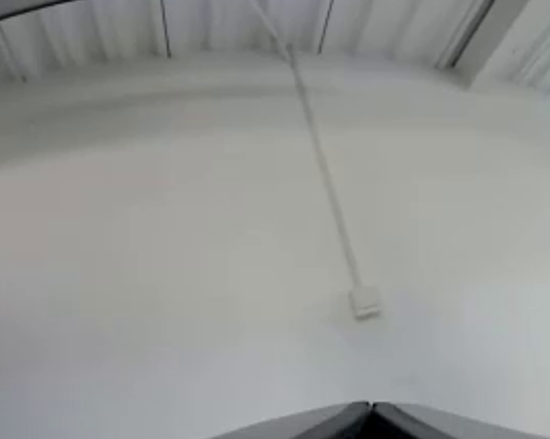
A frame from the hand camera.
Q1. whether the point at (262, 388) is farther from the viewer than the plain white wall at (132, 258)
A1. no

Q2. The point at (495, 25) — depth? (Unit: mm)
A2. 1242

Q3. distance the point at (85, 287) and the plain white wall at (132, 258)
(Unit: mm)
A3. 163

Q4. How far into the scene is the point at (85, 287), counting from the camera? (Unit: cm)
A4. 89.6

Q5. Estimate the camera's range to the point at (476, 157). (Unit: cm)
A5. 124.2

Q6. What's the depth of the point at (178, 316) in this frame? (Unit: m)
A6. 0.865

